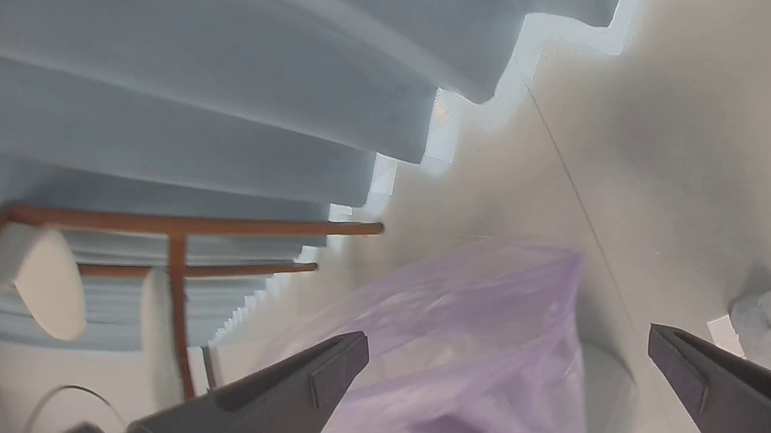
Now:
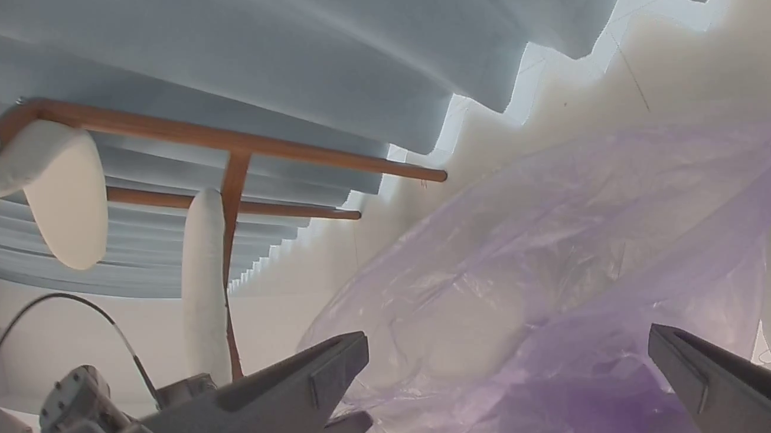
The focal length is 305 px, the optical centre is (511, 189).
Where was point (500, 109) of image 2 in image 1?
[416, 160]
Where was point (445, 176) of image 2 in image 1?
[382, 228]
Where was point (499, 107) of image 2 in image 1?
[415, 159]
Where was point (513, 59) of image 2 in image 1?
[425, 108]
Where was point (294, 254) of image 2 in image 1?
[268, 303]
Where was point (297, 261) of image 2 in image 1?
[270, 310]
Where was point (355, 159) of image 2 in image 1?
[287, 226]
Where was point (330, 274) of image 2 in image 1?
[298, 322]
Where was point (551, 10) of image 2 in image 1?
[434, 66]
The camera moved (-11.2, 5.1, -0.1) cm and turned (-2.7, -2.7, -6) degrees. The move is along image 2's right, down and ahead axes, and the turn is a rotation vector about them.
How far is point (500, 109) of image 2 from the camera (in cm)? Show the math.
Same point in image 1: (416, 160)
Lens distortion: small
Corrected for the turn = (416, 160) rotated by (2.7, 2.7, 6) degrees = (435, 137)
Shift in x = 435 − 500 = -65 px
Pixels from centre = 435 − 511 = -76 px
Depth = (focal length × move right − pixels from centre × move ahead) / shift = (305 × (-11.2) − (-76) × (-0.1)) / (-65) = (-3416 − 7.6) / (-65) = -3423.6 / (-65) = 52.7 cm
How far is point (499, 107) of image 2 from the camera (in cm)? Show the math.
Same point in image 1: (415, 159)
Lens distortion: small
Corrected for the turn = (415, 159) rotated by (2.7, 2.7, 6) degrees = (434, 136)
Shift in x = 434 − 499 = -65 px
Pixels from centre = 434 − 511 = -77 px
Depth = (focal length × move right − pixels from centre × move ahead) / shift = (305 × (-11.2) − (-77) × (-0.1)) / (-65) = (-3416 − 7.7) / (-65) = -3423.7 / (-65) = 52.7 cm
